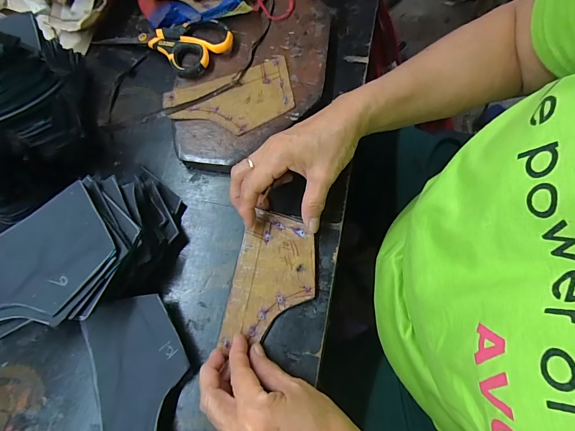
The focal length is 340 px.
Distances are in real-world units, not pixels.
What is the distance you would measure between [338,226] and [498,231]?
156mm

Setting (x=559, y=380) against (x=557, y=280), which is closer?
(x=559, y=380)

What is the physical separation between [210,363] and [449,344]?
0.194 metres

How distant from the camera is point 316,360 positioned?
31.6 cm

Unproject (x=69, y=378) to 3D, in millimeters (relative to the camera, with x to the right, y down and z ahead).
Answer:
(-208, 155, 325)

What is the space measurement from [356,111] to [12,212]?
1.178ft

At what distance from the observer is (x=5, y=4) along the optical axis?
484mm

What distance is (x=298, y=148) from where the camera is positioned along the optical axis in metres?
0.307

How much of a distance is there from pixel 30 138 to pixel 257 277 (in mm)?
250

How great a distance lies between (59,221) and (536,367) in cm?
35.3

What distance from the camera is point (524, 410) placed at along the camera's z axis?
0.623 feet

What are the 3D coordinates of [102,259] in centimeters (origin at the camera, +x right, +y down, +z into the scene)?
(-15.6, 3.7, 28.8)

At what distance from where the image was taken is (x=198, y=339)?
12.94 inches

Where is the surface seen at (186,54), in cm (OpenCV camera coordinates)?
(-12.5, -19.9, 42.2)

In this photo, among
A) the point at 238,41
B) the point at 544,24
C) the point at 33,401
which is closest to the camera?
the point at 544,24

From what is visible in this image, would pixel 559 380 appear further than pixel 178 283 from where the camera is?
No

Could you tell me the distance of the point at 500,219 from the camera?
0.738 feet

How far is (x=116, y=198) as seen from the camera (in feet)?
1.044

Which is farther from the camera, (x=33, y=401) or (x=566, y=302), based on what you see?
(x=33, y=401)

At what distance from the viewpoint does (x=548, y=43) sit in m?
0.269

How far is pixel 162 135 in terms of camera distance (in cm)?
41.1

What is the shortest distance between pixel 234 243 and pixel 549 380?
0.270 meters

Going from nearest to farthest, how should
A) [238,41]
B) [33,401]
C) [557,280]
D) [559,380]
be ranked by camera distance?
[559,380] < [557,280] < [33,401] < [238,41]
